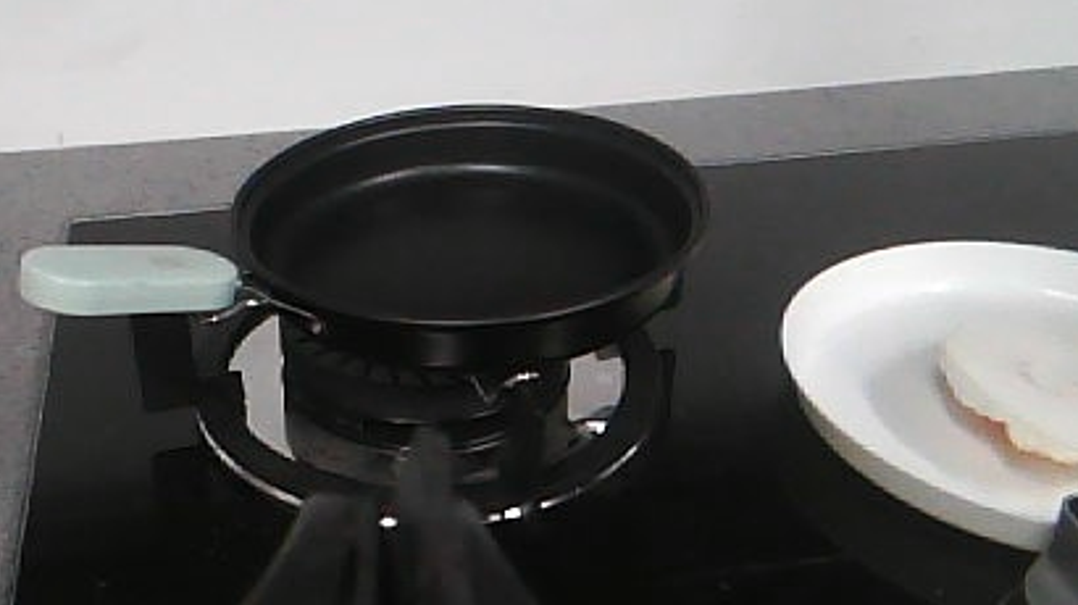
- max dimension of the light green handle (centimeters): 6.3
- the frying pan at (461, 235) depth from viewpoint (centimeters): 49.1
